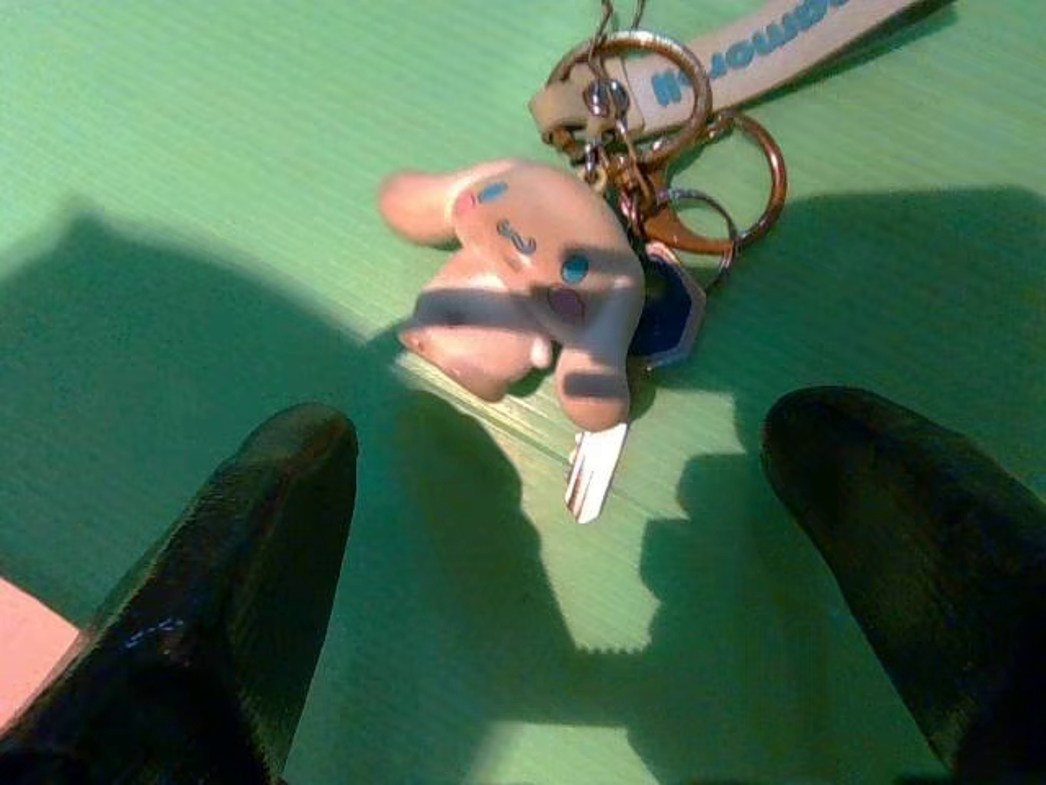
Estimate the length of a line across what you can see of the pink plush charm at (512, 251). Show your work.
Actual size ≈ 3.5 cm
Edges: (512, 161), (512, 386)
Size in the image = 386 - 161 = 225 px
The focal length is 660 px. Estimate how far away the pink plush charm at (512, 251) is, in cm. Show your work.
Depth = focal length · actual size / size in the image = 660 · 3.5 / 225 = 10.3 cm
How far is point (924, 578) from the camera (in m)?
0.068
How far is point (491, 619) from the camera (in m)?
0.115
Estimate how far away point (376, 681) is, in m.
0.116
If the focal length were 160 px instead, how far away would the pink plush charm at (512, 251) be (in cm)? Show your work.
Depth = focal length · actual size / size in the image = 160 · 3.5 / 225 = 2.5 cm
